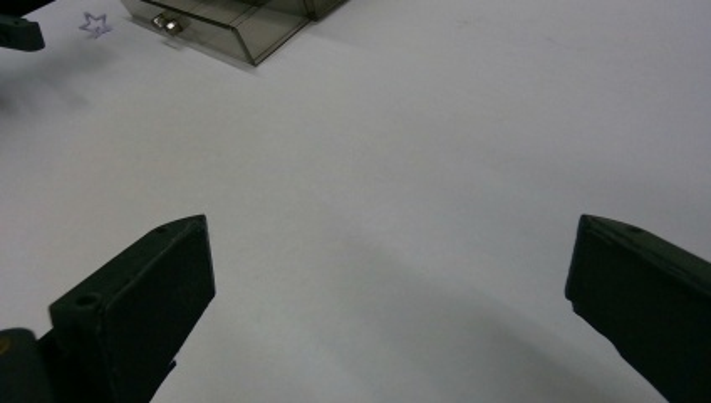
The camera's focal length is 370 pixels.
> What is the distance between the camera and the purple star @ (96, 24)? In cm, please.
It's about 39.8 cm away.
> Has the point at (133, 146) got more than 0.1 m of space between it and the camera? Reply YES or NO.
YES.
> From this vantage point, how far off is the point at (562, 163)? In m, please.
0.161 m from the camera.
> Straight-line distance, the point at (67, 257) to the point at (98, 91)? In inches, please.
Approximately 6.8 in.
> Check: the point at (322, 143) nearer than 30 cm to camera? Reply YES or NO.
YES.
